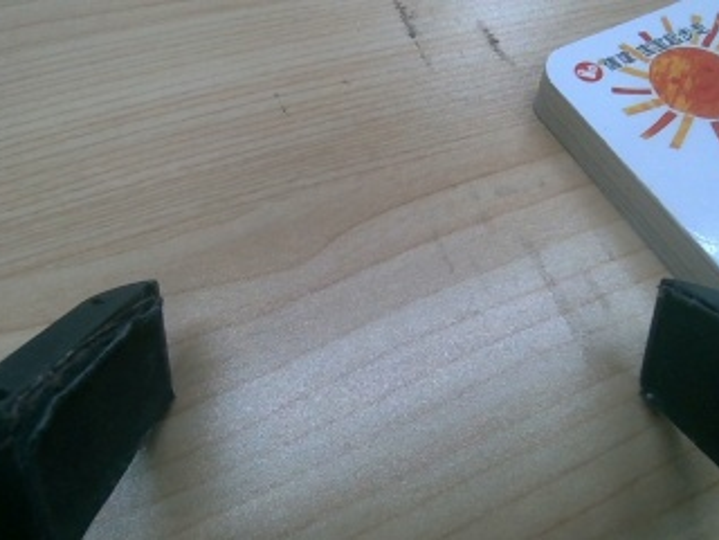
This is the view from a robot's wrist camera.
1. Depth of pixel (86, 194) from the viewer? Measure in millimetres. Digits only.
117
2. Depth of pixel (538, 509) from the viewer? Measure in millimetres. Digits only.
87
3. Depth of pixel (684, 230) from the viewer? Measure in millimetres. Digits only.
100
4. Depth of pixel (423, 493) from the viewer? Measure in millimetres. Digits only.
89
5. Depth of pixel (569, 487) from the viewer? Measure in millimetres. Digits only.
89
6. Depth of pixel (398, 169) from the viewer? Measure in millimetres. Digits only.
120
